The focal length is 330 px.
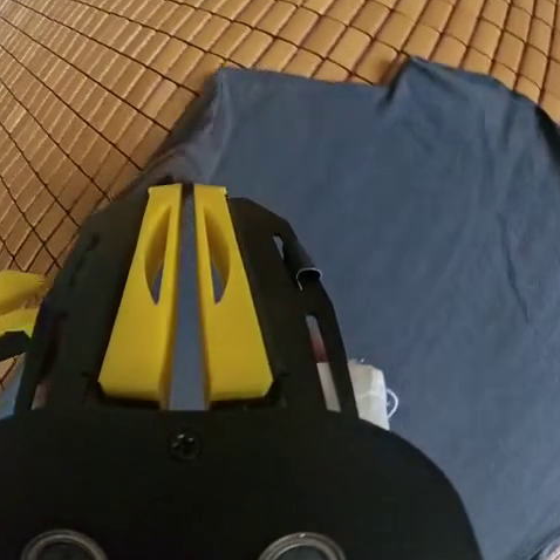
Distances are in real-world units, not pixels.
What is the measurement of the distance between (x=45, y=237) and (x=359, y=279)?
0.27 m

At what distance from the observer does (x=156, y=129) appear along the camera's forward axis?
0.765ft

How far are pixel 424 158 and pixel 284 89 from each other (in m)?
0.11

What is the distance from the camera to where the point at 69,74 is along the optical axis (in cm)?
25.1

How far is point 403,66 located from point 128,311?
0.779 feet

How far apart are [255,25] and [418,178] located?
0.600 feet

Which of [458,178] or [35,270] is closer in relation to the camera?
[458,178]

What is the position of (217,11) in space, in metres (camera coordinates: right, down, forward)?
(-0.044, -0.239, 0.225)

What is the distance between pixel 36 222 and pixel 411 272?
0.32m

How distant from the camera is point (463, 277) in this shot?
0.21m

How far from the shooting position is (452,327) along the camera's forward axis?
0.21 meters

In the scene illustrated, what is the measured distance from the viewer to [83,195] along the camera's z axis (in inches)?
9.64

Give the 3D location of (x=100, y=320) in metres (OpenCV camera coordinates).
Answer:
(-0.039, 0.011, 0.067)

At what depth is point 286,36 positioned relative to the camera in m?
0.22

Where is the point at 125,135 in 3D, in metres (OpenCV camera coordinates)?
(-0.130, -0.122, 0.238)

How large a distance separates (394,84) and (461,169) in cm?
7.4

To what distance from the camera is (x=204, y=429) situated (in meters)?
0.05

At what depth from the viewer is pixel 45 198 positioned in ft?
0.83

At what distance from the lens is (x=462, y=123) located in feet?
0.65
